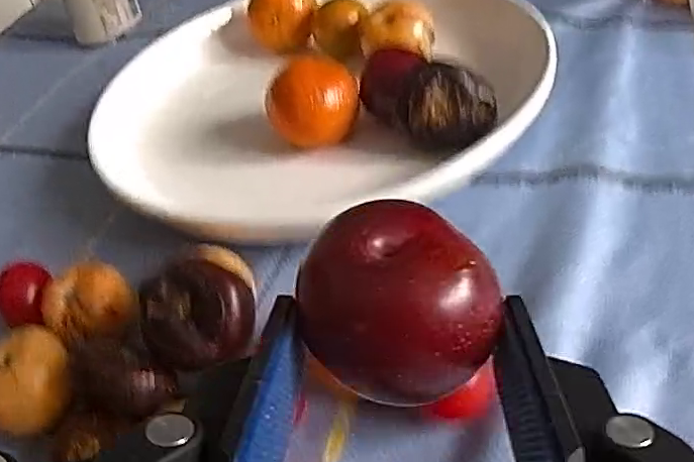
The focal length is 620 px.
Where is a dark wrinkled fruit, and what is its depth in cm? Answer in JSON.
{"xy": [448, 104], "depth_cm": 28.2}
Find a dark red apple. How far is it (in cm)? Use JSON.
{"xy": [397, 300], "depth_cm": 10.3}
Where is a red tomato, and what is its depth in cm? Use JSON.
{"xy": [21, 281], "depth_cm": 24.0}
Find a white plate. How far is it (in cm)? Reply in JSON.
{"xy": [184, 145], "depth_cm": 33.6}
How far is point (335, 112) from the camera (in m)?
0.297
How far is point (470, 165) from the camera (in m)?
0.244
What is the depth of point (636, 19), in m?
0.396
